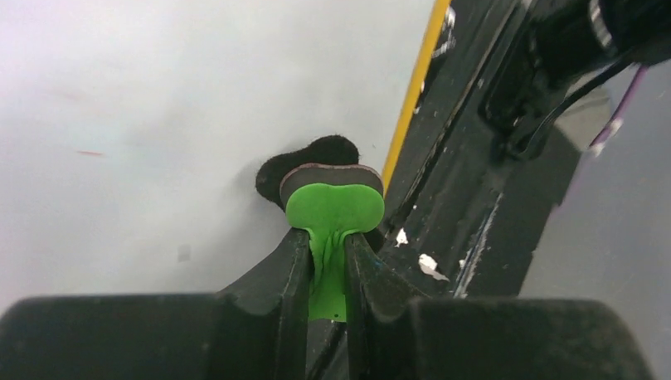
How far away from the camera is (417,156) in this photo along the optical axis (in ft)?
0.894

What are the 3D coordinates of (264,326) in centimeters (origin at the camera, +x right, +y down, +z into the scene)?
(-0.9, 1.8, 4.7)

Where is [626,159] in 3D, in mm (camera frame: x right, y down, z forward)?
(298, -31, 365)

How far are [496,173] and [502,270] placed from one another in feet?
0.258

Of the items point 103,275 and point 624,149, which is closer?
point 103,275

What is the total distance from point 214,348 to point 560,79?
363 millimetres

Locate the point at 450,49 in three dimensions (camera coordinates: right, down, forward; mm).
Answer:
(95, -116, 296)

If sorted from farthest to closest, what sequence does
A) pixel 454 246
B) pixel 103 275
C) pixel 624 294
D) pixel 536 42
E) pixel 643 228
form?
pixel 643 228, pixel 624 294, pixel 536 42, pixel 454 246, pixel 103 275

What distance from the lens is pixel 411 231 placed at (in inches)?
10.32

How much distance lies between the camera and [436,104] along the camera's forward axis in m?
0.285

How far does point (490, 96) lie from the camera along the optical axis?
0.300 m

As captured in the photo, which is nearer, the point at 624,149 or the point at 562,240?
the point at 562,240

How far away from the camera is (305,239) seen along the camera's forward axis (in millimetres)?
123

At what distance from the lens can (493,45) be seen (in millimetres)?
314

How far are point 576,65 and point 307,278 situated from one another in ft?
1.003

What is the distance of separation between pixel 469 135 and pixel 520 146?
4.9cm

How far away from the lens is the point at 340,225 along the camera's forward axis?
12.5 centimetres

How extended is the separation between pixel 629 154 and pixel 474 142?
0.205 m

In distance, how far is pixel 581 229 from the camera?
0.326 metres

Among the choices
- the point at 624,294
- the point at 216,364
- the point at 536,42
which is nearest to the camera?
the point at 216,364

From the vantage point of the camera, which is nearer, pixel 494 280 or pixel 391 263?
pixel 391 263

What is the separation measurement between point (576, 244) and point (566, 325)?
13.80 inches

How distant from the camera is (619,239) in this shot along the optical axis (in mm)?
346
